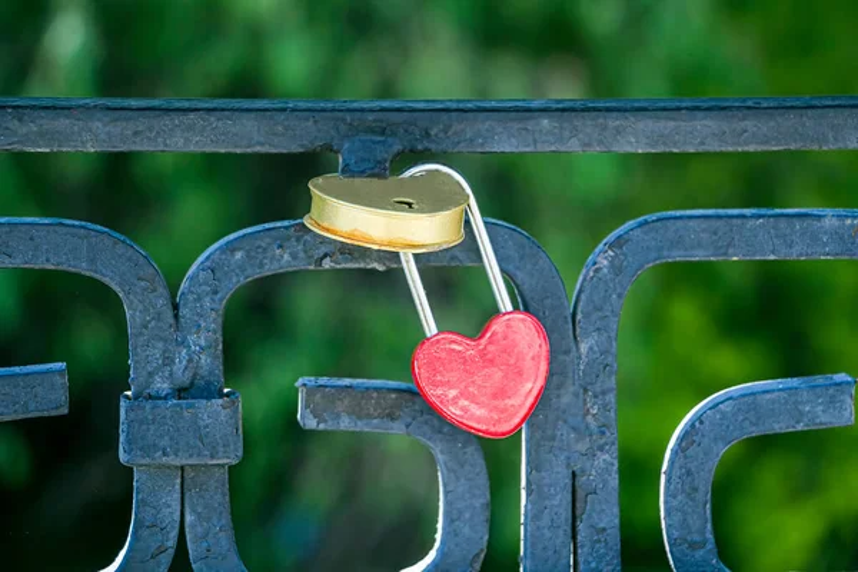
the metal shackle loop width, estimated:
31 millimetres
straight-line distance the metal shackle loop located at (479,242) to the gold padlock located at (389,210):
44 millimetres
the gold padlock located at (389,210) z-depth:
518 millimetres
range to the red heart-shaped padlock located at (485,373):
544 millimetres
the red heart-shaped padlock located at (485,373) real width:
43 millimetres
